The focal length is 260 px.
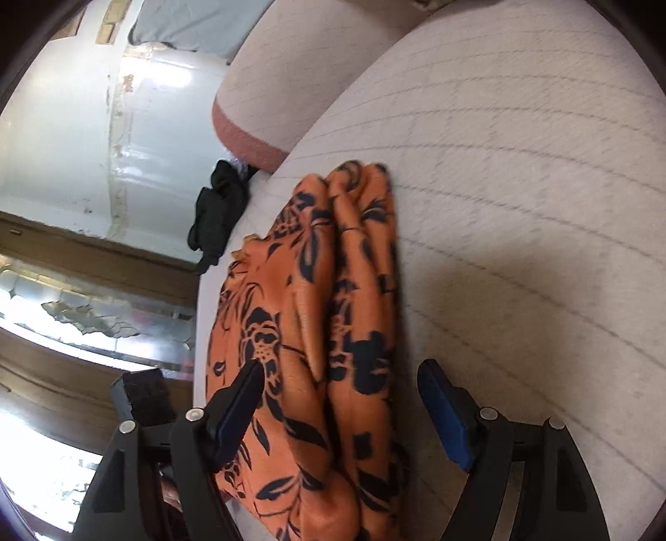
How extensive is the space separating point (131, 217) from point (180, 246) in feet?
1.020

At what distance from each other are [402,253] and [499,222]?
6.6 cm

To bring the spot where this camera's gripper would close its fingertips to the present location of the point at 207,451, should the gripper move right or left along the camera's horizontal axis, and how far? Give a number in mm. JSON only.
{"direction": "left", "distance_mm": 43}

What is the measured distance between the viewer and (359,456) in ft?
0.308

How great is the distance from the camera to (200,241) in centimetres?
55.3

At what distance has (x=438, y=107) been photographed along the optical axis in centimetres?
15.2

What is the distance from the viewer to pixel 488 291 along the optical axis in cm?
10.6

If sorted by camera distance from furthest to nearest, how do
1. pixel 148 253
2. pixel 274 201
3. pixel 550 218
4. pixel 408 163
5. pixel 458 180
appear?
pixel 148 253
pixel 274 201
pixel 408 163
pixel 458 180
pixel 550 218

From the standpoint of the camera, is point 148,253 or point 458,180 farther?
point 148,253

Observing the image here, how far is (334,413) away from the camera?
106 mm

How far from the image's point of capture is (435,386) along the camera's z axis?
91 mm

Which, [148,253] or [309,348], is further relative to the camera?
[148,253]

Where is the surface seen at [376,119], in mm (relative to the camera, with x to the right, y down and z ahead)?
(41, -180, 220)

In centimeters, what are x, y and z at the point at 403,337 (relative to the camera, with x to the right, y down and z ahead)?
(3.8, 2.6, 14.2)

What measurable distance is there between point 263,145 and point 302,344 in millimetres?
420

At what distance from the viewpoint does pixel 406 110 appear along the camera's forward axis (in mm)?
184

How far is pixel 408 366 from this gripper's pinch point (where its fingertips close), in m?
0.039

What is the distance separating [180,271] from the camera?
3.560 feet

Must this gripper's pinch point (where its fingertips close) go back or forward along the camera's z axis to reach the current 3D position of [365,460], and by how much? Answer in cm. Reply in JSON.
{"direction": "back", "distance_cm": 3.6}

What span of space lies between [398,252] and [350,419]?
0.345ft

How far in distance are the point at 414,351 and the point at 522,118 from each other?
0.156 m

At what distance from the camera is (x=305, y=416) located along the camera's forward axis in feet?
0.334

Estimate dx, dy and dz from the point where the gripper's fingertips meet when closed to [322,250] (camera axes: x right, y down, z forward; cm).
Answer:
(-0.8, -5.8, 0.1)

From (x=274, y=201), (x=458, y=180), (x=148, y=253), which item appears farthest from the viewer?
(x=148, y=253)

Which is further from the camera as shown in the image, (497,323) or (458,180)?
(458,180)

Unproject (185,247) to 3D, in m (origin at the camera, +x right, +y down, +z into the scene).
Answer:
(-0.763, -0.223, 1.112)

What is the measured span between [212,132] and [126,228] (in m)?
0.754
